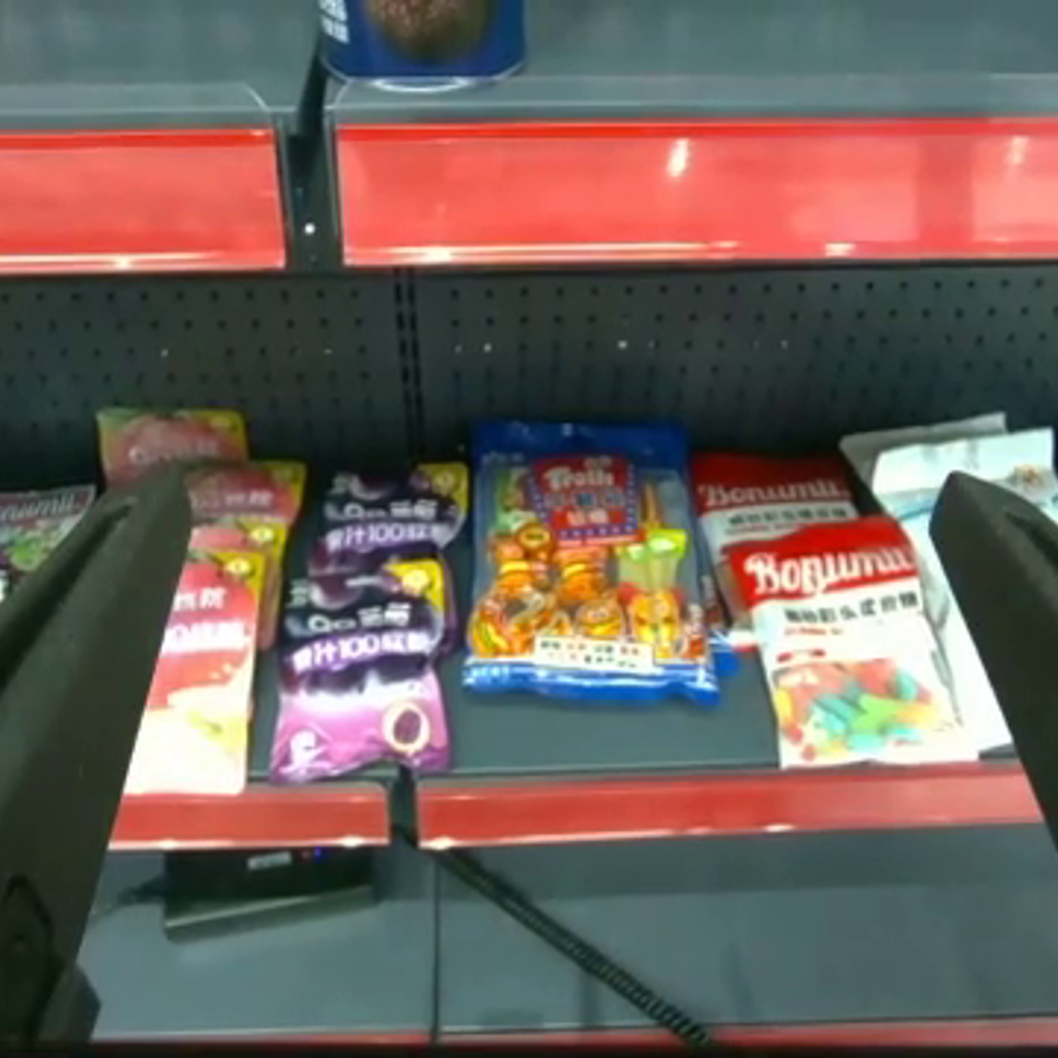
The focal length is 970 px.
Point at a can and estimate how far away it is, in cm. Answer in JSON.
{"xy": [421, 45], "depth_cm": 27.9}
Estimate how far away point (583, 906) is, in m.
0.911
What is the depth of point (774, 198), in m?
0.287
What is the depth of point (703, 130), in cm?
27.9
